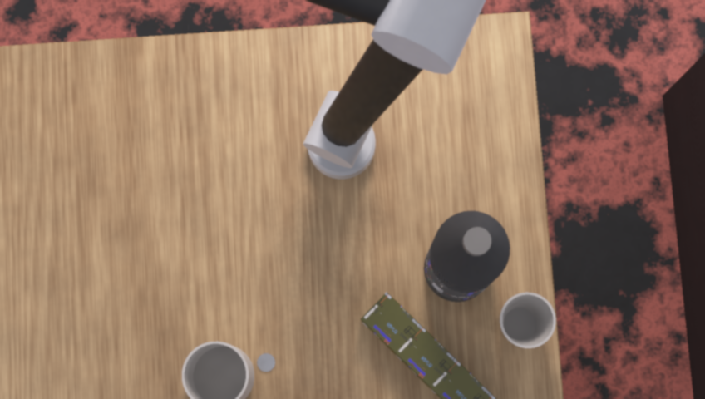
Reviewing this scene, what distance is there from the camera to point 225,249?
175.2 centimetres

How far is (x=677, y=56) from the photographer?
244.8 centimetres

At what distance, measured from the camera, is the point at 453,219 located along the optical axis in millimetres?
1510

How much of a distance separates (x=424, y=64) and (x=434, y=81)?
2.483 ft

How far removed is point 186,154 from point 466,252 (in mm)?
484

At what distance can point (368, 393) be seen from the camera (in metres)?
1.723

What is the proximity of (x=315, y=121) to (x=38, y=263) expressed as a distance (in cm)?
42.2

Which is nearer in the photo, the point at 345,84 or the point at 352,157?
the point at 345,84

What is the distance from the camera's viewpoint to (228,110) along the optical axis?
5.839 ft

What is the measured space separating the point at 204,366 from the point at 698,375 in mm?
987

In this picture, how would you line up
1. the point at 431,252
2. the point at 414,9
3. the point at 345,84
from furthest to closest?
the point at 431,252 > the point at 345,84 > the point at 414,9

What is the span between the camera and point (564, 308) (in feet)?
7.813

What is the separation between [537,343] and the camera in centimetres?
164.6

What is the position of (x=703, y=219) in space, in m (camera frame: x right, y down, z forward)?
(0.583, 0.034, 2.208)

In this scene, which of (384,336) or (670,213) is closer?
(384,336)

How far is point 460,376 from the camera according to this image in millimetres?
1683

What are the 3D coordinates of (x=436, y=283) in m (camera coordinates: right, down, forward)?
(0.103, 0.104, 1.643)
